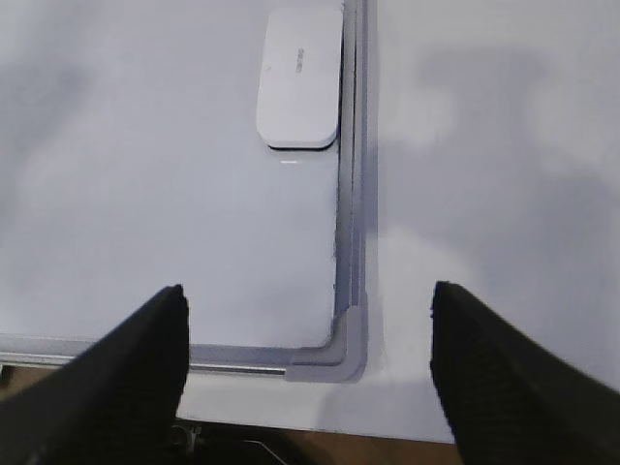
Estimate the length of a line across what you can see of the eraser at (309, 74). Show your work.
Physical size: about 6.3 cm
Opposite edges: (259, 72), (339, 76)
Size in the image = sqrt((339 - 259)^2 + (76 - 72)^2) = 80 px
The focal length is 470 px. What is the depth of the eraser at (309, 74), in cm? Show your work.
Depth = focal length * physical size / size in the image = 470 * 6.3 / 80 = 37.0 cm
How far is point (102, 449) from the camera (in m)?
0.075
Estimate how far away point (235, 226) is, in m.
0.353
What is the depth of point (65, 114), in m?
0.408
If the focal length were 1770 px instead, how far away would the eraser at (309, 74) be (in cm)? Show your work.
Depth = focal length * physical size / size in the image = 1770 * 6.3 / 80 = 139.4 cm
